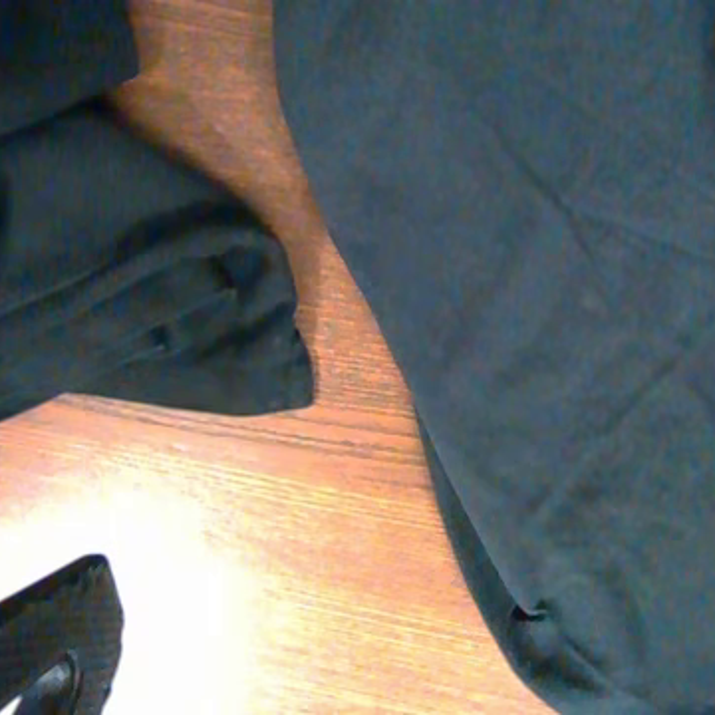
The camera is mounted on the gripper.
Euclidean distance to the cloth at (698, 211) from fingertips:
20.4 cm.
